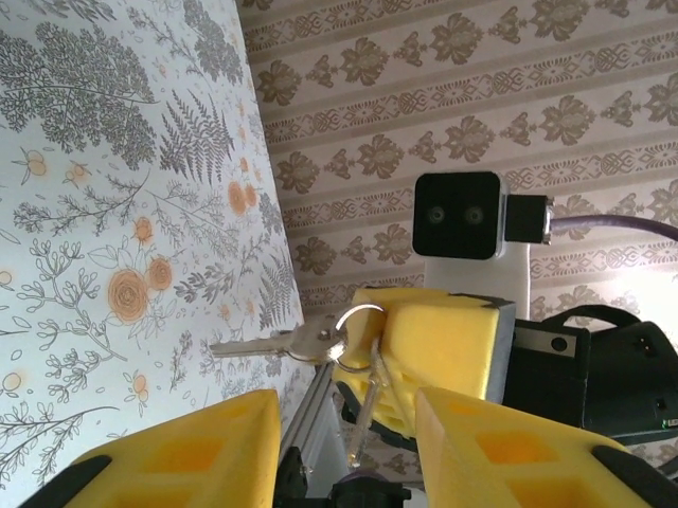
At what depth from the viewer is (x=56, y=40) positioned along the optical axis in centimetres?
27.2

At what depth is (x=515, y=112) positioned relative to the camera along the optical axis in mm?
587

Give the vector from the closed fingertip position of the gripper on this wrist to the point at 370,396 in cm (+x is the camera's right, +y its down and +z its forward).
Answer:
(0.7, 1.0, 3.4)

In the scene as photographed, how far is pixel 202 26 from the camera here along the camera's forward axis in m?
0.47

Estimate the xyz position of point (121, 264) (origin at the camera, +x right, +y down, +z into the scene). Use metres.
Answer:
(-0.162, 0.007, 0.300)

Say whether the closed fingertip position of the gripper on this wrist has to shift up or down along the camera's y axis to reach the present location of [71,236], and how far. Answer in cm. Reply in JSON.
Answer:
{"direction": "up", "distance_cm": 4.6}

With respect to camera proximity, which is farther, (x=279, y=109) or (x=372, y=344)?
(x=279, y=109)

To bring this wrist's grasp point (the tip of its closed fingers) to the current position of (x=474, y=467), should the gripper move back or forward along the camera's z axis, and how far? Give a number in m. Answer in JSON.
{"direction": "back", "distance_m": 0.034}

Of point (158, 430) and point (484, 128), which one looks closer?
point (158, 430)

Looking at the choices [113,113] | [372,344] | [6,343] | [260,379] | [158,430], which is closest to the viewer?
[158,430]

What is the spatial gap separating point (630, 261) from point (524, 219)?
1.784 feet

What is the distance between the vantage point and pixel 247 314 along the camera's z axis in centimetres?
47.8

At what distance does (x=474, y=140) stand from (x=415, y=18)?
0.19 metres

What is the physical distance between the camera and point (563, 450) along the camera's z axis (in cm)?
6.3

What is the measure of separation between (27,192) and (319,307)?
51.8cm

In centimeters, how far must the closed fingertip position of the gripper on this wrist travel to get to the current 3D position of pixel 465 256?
12.0

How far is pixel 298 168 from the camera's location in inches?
26.40

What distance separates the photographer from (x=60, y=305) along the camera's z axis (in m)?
0.25

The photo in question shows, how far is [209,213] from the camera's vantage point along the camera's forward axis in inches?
16.85

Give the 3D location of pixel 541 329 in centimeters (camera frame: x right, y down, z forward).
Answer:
(8.5, 3.2, 17.5)

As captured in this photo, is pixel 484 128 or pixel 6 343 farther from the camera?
pixel 484 128

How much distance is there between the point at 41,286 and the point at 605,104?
665 millimetres

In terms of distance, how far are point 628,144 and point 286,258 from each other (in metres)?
0.51

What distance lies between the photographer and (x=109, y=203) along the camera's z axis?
29.7 cm

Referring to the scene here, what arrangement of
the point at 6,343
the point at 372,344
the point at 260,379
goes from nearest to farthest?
the point at 372,344, the point at 6,343, the point at 260,379

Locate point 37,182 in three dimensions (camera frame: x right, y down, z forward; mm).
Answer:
(-183, -43, 244)

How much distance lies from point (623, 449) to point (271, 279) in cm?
51.6
